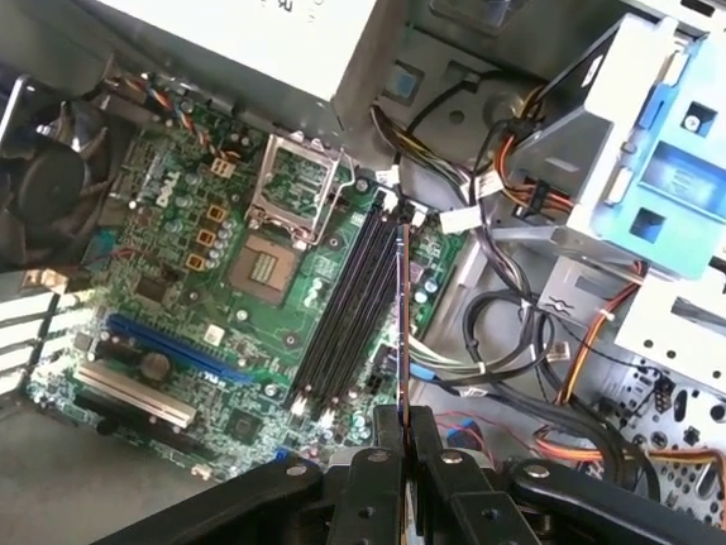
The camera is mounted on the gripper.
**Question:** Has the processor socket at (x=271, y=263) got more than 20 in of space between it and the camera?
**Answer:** No

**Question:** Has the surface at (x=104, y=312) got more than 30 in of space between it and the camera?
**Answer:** No

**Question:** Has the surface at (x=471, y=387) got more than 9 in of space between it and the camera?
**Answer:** Yes

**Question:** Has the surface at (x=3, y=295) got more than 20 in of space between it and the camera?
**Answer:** No

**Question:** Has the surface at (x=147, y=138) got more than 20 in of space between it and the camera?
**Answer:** No

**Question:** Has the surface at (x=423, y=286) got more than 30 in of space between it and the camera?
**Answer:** No

